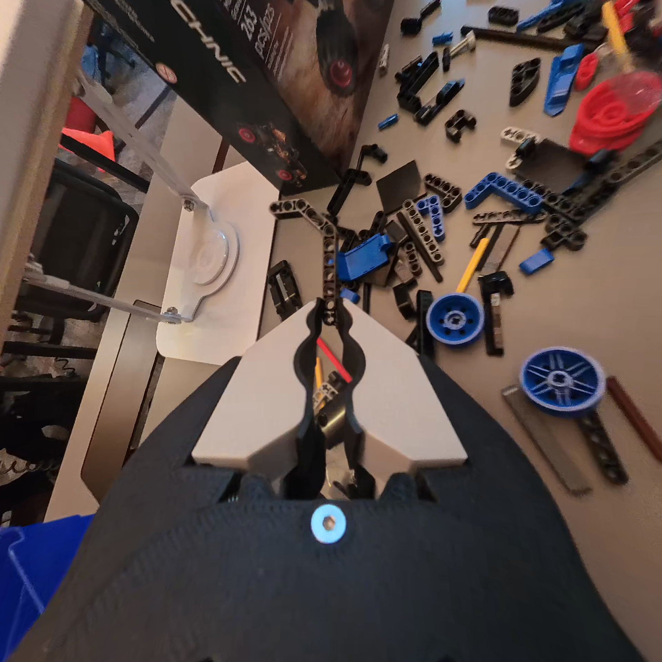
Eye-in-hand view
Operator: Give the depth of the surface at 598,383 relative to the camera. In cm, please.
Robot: 12.1 cm
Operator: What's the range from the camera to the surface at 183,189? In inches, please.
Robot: 11.9 in
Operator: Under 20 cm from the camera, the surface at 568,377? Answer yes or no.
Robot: yes
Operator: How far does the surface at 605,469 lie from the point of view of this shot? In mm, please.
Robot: 128 mm
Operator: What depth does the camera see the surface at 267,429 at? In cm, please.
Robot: 7.0 cm
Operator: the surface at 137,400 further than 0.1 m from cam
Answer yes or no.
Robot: yes
